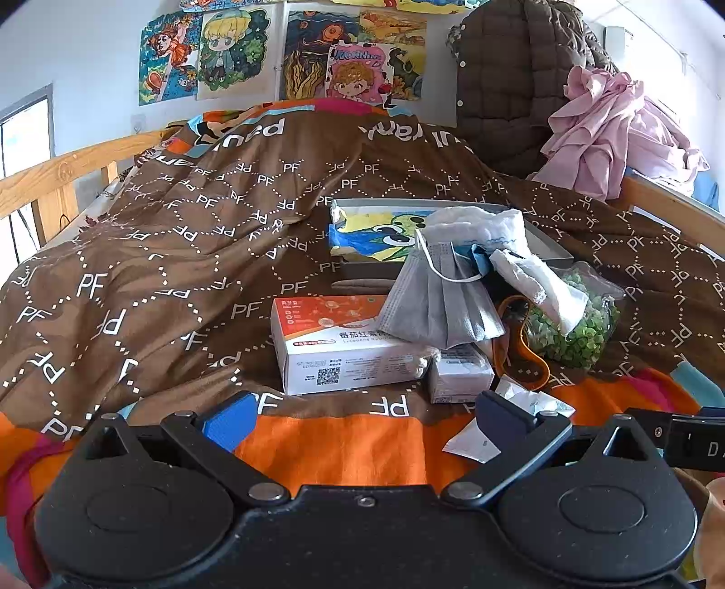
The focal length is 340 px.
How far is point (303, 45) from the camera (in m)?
0.93
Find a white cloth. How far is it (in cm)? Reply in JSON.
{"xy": [562, 303], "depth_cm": 28.0}
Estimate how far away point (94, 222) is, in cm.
45.1
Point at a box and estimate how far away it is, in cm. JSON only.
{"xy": [461, 373], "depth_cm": 28.1}
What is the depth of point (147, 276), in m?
0.28
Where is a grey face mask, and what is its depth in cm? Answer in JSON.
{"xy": [439, 303], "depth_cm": 27.5}
